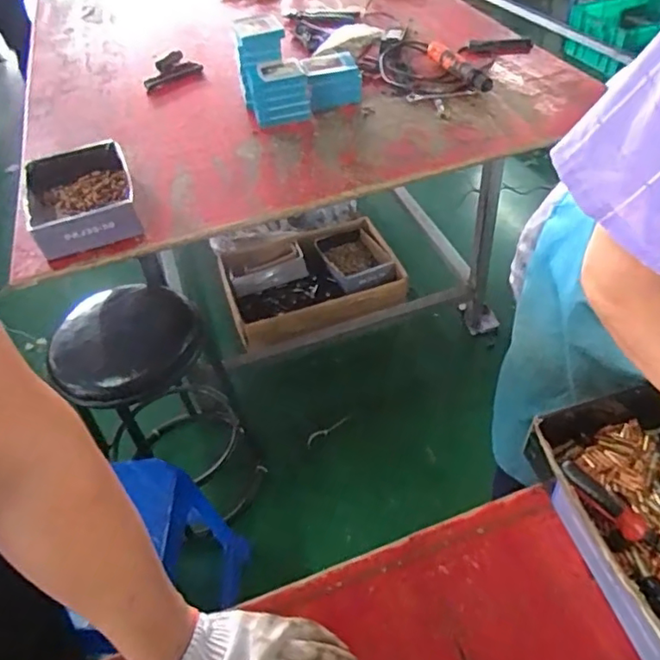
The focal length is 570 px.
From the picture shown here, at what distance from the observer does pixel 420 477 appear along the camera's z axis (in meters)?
1.550

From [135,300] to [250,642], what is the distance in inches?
34.52

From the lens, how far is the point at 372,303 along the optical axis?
5.992ft

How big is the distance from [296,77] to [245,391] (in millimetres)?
894

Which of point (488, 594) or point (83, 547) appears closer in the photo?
point (83, 547)

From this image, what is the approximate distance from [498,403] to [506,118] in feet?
2.148

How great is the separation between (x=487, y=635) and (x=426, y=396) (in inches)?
45.99

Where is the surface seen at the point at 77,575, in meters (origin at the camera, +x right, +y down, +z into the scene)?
(-0.184, 0.179, 0.423)

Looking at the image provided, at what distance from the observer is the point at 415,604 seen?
21.76 inches

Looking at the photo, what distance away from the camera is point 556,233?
2.235 feet

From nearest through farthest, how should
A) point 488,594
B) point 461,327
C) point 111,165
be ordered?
point 488,594 → point 111,165 → point 461,327

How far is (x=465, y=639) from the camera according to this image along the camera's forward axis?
0.528 metres

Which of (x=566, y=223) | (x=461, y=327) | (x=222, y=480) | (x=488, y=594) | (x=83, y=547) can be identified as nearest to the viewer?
(x=83, y=547)

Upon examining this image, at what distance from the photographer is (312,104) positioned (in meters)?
1.270

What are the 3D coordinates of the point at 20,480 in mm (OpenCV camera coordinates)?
(-197, 96, 369)

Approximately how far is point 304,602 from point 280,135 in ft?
3.105

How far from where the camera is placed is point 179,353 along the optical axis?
1136mm

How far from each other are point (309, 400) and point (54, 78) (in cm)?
113.3

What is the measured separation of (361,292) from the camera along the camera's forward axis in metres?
1.849

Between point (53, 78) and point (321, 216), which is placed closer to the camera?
point (53, 78)

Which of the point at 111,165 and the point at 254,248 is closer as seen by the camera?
the point at 111,165

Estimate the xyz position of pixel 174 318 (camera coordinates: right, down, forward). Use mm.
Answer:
(-327, -24, 1207)

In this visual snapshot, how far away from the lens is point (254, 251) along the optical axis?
1937mm
